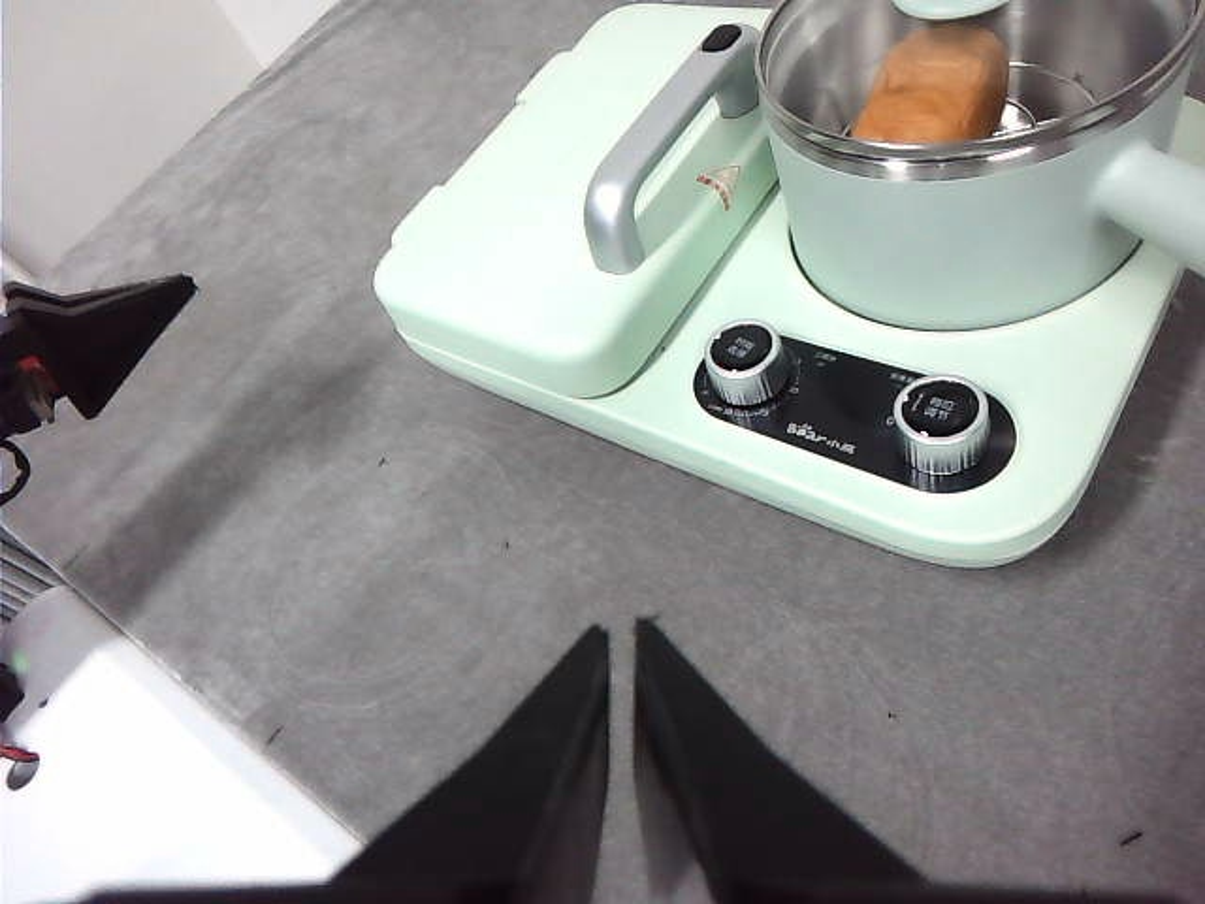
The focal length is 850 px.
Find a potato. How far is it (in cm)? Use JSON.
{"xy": [927, 89], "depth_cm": 31.9}
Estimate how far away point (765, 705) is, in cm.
34.8
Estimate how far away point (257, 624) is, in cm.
45.9
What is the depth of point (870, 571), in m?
0.366
